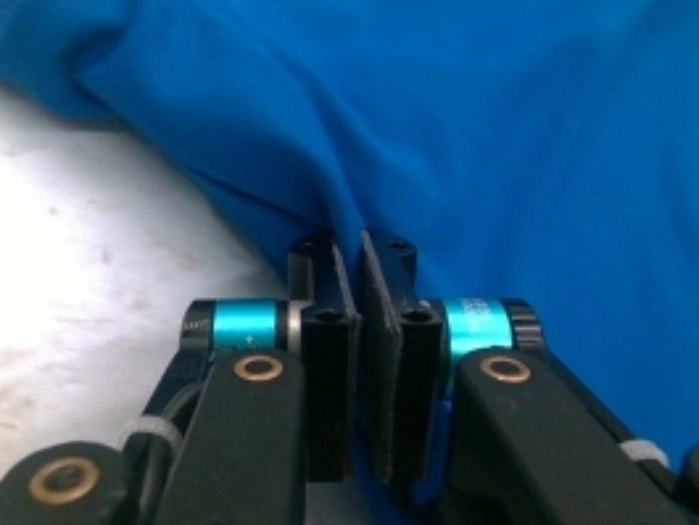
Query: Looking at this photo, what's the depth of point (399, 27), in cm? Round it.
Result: 16
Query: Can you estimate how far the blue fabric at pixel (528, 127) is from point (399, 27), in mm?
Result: 44
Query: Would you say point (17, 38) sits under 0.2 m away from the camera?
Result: yes
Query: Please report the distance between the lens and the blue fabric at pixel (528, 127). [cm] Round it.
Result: 16
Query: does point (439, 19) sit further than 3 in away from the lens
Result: yes
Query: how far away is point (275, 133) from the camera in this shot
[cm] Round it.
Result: 10
